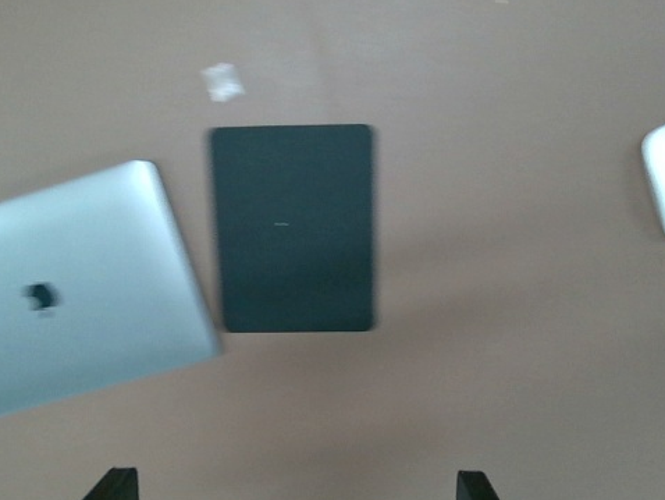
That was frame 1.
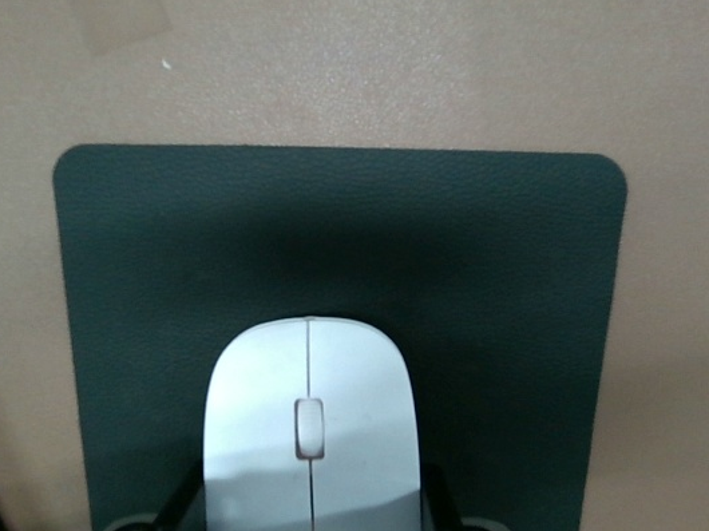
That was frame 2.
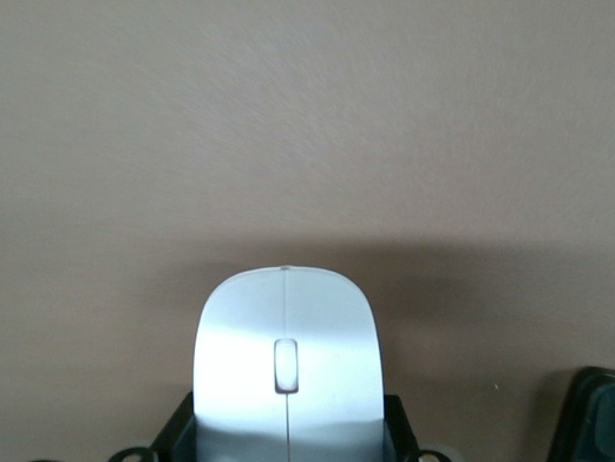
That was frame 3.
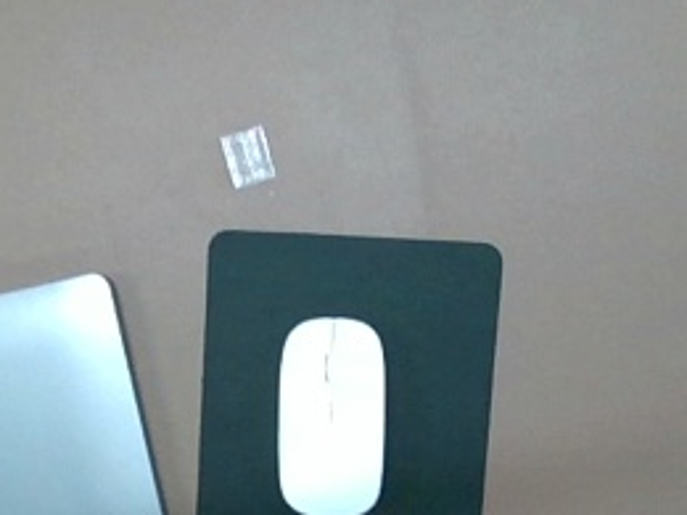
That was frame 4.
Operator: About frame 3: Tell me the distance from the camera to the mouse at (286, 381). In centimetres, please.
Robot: 13.7cm
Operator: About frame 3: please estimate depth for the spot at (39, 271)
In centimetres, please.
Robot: 18.5cm
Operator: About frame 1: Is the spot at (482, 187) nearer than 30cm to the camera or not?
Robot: No
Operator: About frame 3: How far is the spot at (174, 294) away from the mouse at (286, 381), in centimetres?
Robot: 6.9cm
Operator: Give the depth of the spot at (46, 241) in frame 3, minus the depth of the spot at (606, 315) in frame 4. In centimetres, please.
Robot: -39.3cm
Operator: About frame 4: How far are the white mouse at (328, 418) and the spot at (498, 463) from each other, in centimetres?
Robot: 9.8cm
